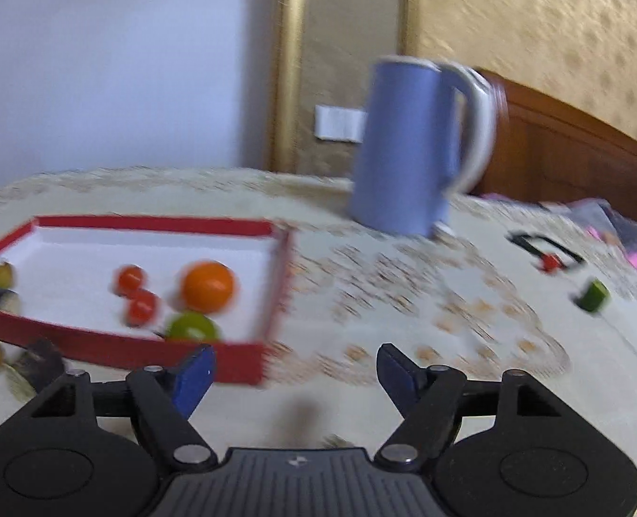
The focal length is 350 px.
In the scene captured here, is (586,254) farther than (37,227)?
Yes

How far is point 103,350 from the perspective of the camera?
0.602ft

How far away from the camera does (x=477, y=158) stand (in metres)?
0.378

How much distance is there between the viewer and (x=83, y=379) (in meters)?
0.075

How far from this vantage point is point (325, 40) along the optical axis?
836 mm

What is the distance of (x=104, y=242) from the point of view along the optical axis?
1.138ft

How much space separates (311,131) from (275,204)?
492mm

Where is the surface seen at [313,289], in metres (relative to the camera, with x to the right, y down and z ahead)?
(-0.005, 0.028, 0.316)

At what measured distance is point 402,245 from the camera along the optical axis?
429 millimetres

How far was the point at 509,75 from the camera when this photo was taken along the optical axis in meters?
0.994

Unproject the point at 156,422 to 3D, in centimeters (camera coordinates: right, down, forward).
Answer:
(-3.4, 3.4, 6.3)

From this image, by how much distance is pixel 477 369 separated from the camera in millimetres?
230

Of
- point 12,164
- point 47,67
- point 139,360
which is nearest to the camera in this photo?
point 139,360

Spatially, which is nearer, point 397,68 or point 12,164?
point 397,68

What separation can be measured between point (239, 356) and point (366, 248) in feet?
0.823

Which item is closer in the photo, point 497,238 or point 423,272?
point 423,272

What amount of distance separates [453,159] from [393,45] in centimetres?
65.4

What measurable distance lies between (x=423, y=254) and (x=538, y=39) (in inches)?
47.64

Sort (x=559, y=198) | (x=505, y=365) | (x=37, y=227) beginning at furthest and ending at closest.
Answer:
(x=559, y=198) > (x=37, y=227) > (x=505, y=365)

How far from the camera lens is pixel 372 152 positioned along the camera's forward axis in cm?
44.9

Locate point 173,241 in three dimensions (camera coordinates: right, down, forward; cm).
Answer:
(-15.3, -1.8, 35.3)

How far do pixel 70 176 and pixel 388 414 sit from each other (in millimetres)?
787

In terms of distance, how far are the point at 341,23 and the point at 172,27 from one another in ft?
1.603
